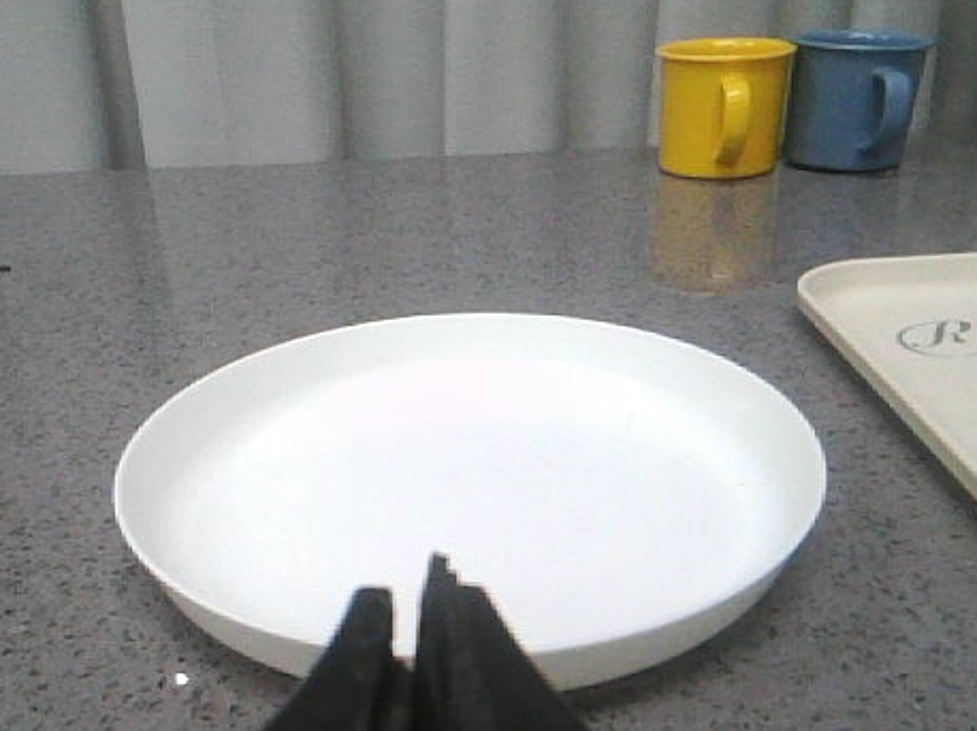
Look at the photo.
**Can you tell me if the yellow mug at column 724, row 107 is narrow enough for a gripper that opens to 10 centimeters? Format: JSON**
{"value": true}

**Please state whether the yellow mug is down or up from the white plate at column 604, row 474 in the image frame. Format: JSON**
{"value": "up"}

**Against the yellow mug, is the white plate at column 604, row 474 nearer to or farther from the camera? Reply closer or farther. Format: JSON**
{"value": "closer"}

